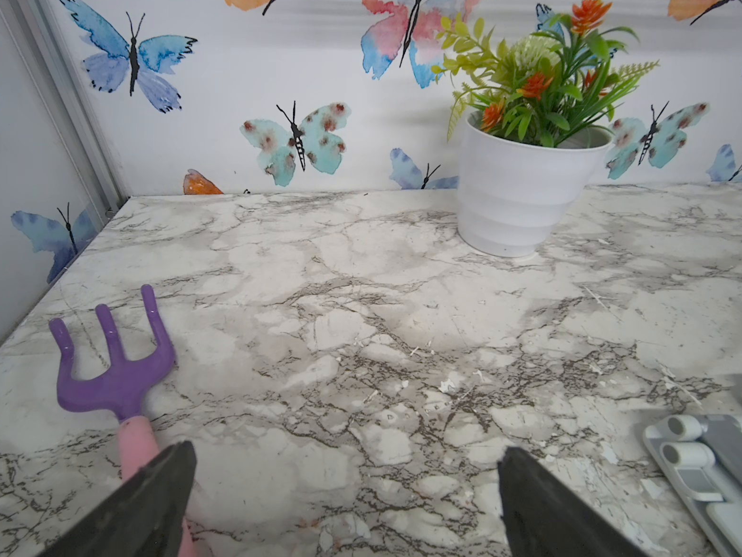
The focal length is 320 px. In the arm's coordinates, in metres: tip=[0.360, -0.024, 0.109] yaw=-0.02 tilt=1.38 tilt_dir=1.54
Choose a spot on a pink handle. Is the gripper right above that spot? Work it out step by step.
Pink handle: at (137, 446)
Spot straight below the gripper: below the image
Offset right in the image ≈ -0.117 m
Offset up in the image ≈ 0.048 m
Image right, in the arm's axes = (cos(yaw), sin(yaw)) = (cos(-0.02), sin(-0.02)) = (1.000, -0.020)
Image up, in the arm's axes = (-sin(yaw), cos(yaw)) = (0.020, 1.000)
Move = offset right * image right + offset up * image up = -0.117 * (1.000, -0.020) + 0.048 * (0.020, 1.000) = (-0.116, 0.050) m
New position = tip + move = (0.360, -0.024) + (-0.116, 0.050) = (0.244, 0.026) m
Distance to move = sqrt((-0.116)^2 + 0.050^2) = 0.126 m
Lined up (within 0.02 m)? 0.126 >= 0.02, so no
